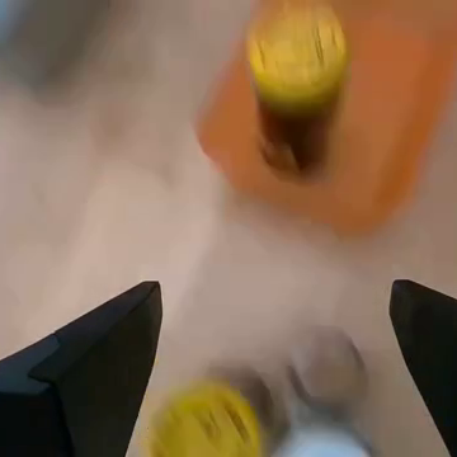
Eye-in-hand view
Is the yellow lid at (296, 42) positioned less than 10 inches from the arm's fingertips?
Yes.
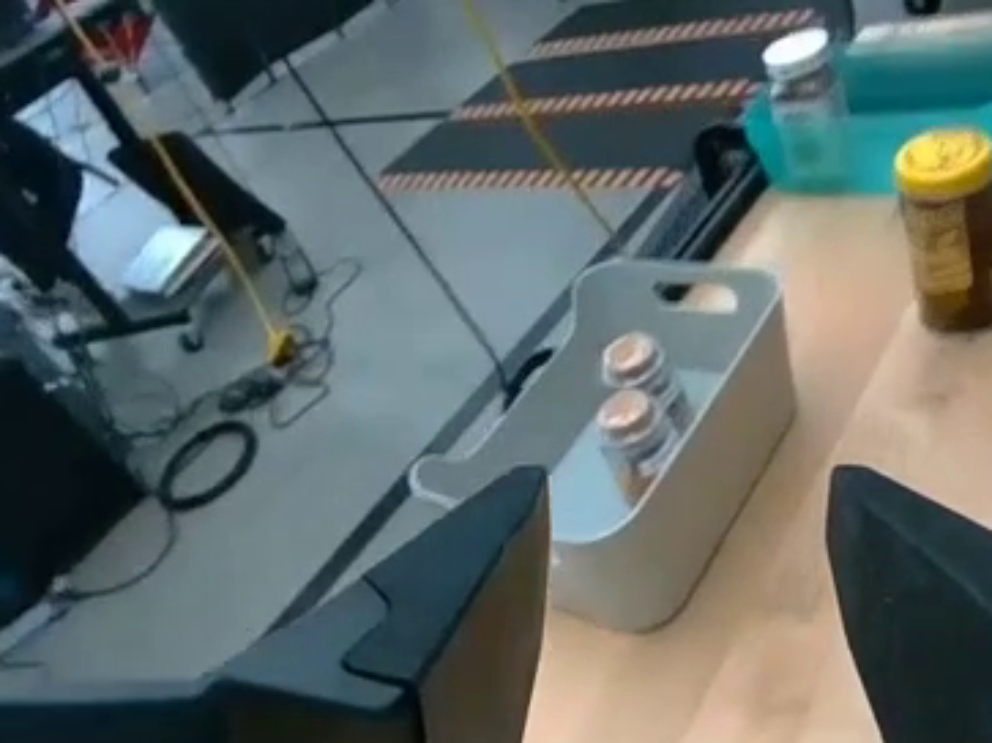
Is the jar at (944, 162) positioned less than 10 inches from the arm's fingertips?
No.
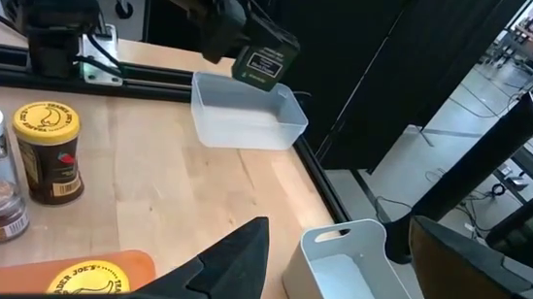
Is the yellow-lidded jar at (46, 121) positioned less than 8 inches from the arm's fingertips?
No.
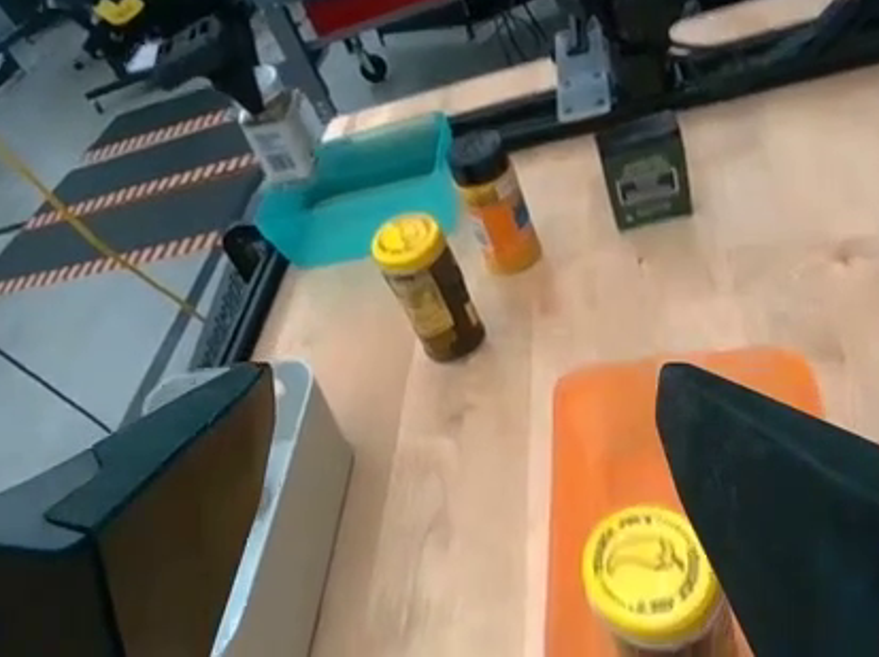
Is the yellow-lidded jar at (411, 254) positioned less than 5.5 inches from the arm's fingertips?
No.
